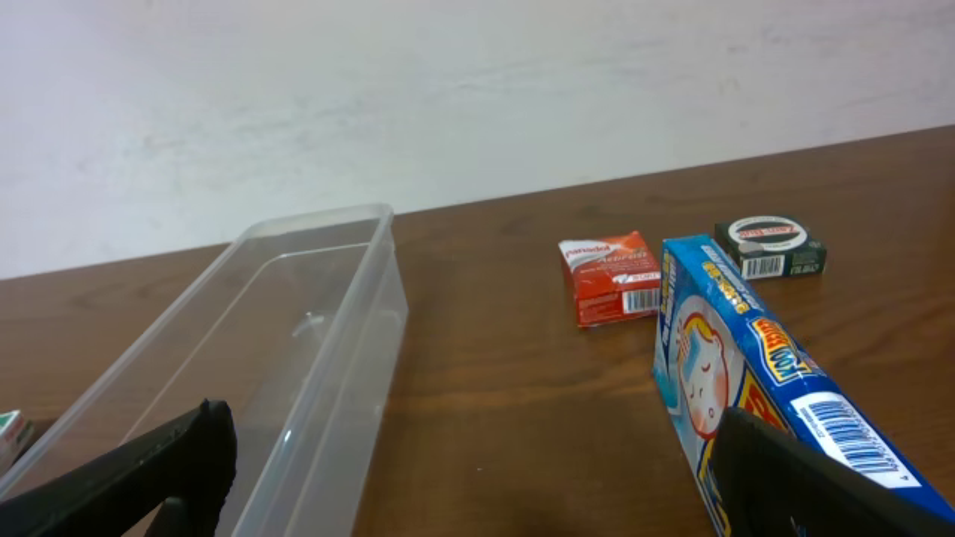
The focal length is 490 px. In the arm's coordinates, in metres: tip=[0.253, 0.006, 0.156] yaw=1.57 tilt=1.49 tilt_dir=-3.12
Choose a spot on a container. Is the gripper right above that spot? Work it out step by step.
Container: pixel (273, 340)
Where the gripper would land: below the image
Offset right in the image: about -0.203 m
Offset up in the image: about 0.252 m
Image right, in the arm's axes = (cos(yaw), sin(yaw)) = (cos(1.57), sin(1.57)) = (0.001, 1.000)
Image up, in the arm's axes = (-sin(yaw), cos(yaw)) = (-1.000, 0.001)
Move = offset right * image right + offset up * image up = -0.203 * (0.001, 1.000) + 0.252 * (-1.000, 0.001) = (-0.252, -0.203) m
Target = tip + move = (0.253, 0.006) + (-0.252, -0.203) = (0.001, -0.197) m
Length of the move = sqrt((-0.252)^2 + (-0.203)^2) = 0.324 m
Lined up (within 0.02 m)? 0.324 >= 0.02, so no
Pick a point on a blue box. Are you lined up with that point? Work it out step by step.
Blue box: pixel (731, 363)
Where the gripper would land: below the image
Offset right in the image: about 0.092 m
Offset up in the image: about 0.091 m
Image right, in the arm's axes = (cos(yaw), sin(yaw)) = (cos(1.57), sin(1.57)) = (0.001, 1.000)
Image up, in the arm's axes = (-sin(yaw), cos(yaw)) = (-1.000, 0.001)
Move = offset right * image right + offset up * image up = 0.092 * (0.001, 1.000) + 0.091 * (-1.000, 0.001) = (-0.091, 0.092) m
Target = tip + move = (0.253, 0.006) + (-0.091, 0.092) = (0.162, 0.098) m
Length of the move = sqrt((-0.091)^2 + 0.092^2) = 0.129 m
Lined up (within 0.02 m)? 0.129 >= 0.02, so no
